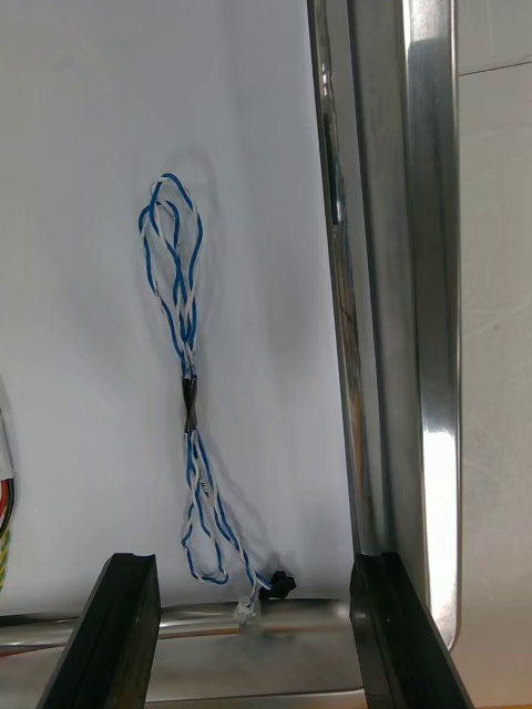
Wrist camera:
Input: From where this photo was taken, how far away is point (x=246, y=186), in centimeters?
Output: Roughly 12.2 centimeters from the viewpoint.
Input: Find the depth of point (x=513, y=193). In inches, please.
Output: Roughly 4.8 inches.
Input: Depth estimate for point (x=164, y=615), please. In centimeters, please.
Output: 17.4 centimeters, roughly.
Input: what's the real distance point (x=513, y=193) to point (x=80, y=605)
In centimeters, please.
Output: My estimate is 21.4 centimeters.
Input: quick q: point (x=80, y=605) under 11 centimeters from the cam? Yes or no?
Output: No.
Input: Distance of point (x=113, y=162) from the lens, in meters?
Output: Looks like 0.120 meters.
